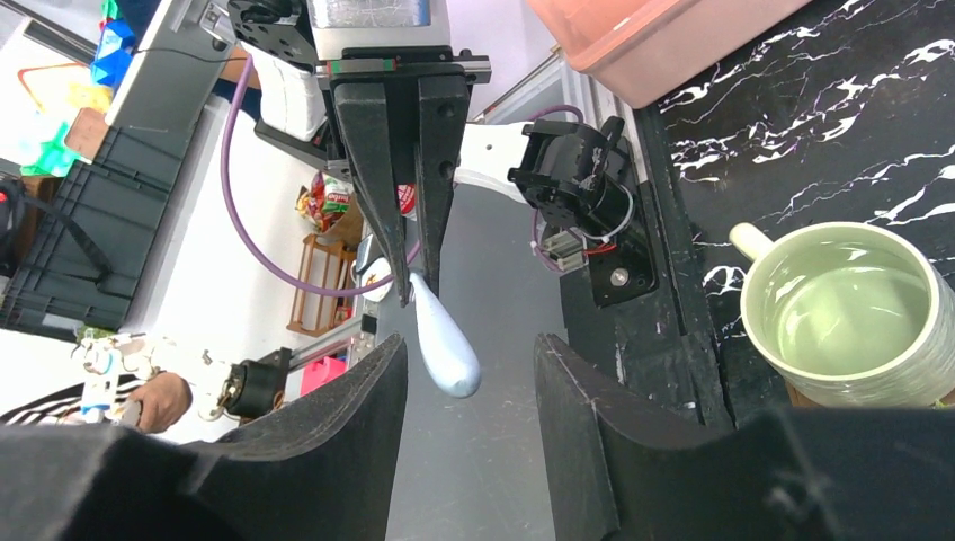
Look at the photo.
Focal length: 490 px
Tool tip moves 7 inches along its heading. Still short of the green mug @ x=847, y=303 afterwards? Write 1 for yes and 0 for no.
0

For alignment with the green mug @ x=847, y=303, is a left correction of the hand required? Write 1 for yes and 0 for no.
0

